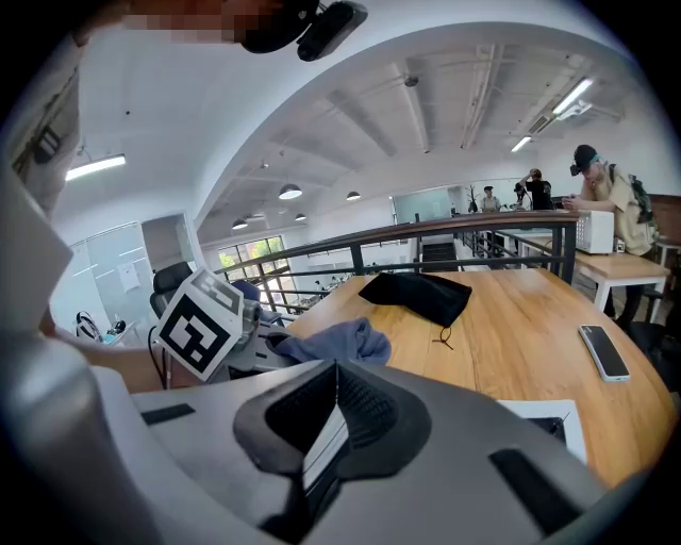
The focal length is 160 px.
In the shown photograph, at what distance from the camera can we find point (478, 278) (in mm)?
522

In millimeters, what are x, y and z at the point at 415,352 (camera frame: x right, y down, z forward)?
(155, 153, 299)

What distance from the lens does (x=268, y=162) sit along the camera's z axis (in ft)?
10.592

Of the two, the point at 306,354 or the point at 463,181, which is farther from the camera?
the point at 463,181

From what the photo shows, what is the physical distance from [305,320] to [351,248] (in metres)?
0.626

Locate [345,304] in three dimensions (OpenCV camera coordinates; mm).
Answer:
(15, 97, 596)

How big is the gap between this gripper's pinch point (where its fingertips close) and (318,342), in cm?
6.6

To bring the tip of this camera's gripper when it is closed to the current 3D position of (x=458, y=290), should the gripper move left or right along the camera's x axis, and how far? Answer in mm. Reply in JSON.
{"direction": "right", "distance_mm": 378}

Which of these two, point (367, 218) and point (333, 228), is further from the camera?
point (333, 228)

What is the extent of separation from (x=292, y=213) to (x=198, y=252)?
14.462 ft

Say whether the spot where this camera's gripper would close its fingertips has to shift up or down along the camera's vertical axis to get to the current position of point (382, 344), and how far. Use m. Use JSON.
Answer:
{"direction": "down", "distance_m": 0.024}

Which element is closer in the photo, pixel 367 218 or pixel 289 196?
pixel 289 196

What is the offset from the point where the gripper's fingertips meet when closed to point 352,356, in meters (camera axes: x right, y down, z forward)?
(0.019, 0.028, 0.052)

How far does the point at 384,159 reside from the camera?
15.244ft

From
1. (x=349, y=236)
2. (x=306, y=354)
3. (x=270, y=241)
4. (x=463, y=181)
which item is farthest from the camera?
(x=270, y=241)

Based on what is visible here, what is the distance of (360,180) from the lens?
5.277m

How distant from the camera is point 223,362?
107 millimetres

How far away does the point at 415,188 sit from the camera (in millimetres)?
4673

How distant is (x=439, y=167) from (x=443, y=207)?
4.321 ft

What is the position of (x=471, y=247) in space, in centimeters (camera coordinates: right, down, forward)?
(285.9, -69.4, 290.3)

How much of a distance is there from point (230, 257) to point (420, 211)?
698.9 centimetres

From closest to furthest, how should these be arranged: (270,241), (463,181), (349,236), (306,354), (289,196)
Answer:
(306,354) → (349,236) → (289,196) → (463,181) → (270,241)

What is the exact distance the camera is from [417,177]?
14.754 ft

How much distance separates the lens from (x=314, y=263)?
677.8cm

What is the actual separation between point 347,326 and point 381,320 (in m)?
0.299

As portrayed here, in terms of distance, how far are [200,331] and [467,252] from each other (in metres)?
4.381

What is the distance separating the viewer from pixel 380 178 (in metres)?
4.977
